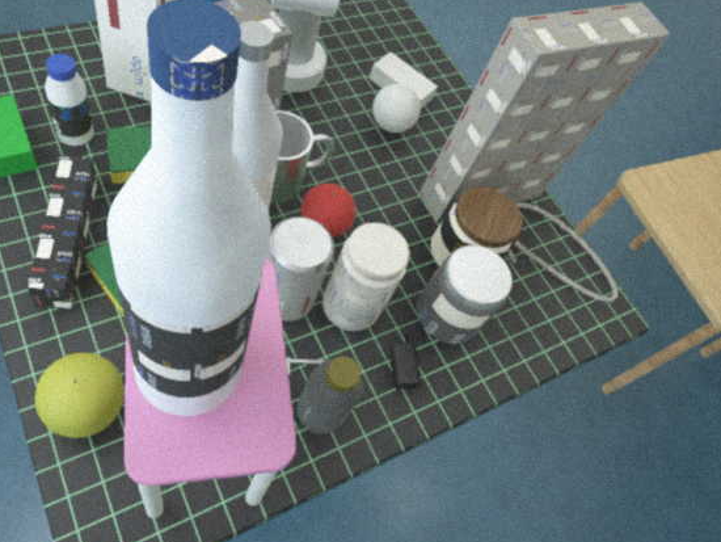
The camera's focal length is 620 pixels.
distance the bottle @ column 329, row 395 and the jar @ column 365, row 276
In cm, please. 12.1
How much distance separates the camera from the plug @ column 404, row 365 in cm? 69.9
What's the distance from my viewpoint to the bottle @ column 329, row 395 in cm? 58.4
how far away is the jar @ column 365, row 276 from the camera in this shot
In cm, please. 62.1
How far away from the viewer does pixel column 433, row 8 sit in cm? 243.3
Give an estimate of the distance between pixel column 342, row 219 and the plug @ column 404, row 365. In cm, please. 18.4
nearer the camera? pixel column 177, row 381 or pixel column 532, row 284 pixel column 177, row 381
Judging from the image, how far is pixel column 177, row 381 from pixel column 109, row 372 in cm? 24.2
